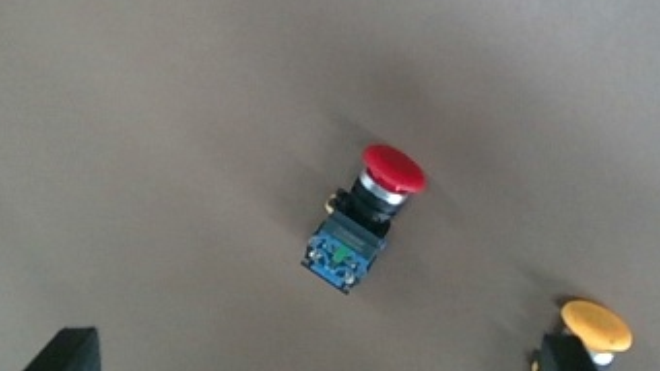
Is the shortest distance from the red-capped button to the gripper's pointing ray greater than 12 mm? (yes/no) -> yes
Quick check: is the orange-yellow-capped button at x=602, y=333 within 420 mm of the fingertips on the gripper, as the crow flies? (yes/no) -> yes
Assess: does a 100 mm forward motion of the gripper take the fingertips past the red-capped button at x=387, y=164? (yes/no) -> no
